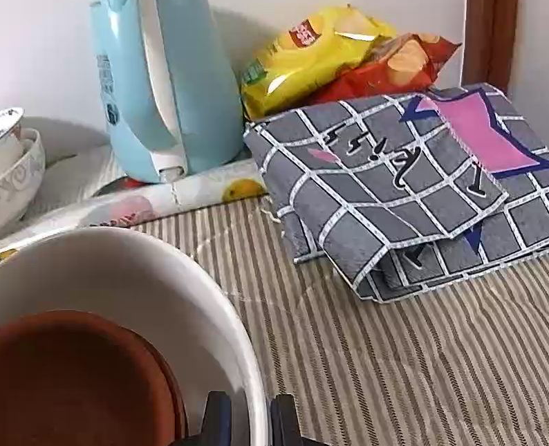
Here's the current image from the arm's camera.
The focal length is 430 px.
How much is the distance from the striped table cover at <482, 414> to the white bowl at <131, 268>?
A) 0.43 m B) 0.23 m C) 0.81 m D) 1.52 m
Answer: B)
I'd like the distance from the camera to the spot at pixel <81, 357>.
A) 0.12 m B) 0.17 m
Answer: A)
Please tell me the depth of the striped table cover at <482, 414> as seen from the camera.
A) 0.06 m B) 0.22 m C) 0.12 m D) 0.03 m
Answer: B)
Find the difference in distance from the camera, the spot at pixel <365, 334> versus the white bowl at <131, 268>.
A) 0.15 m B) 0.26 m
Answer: A)
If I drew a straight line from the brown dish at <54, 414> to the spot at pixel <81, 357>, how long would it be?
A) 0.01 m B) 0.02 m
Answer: B)
